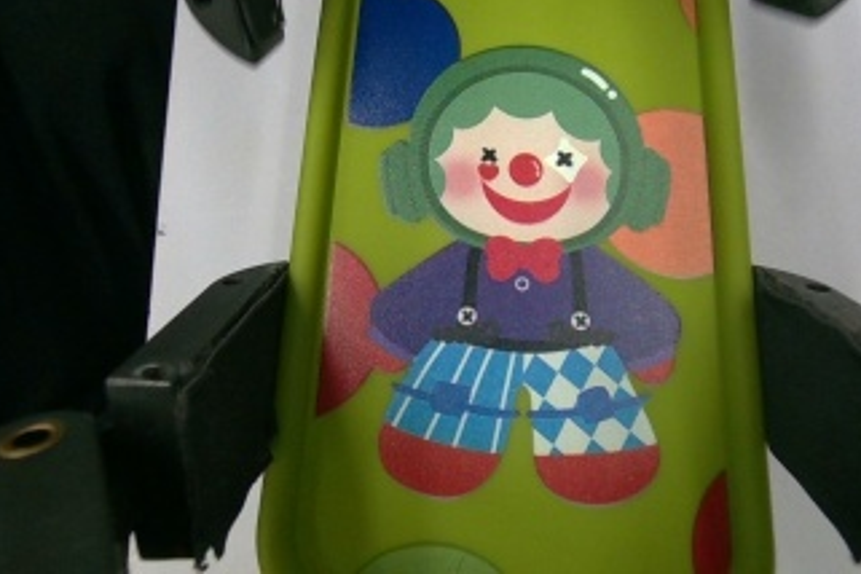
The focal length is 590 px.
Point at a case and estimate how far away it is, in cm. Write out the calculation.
Pixel: (519, 264)
Edge pixels: (293, 252), (747, 252)
Size in pixels = 747 - 293 = 454 px
True size ≈ 7.0 cm
Depth = focal length · true size / size in pixels = 590 · 7.0 / 454 = 9.1 cm
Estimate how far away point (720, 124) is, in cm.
9.5
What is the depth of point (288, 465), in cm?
8.5
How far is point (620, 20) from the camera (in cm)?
10.2
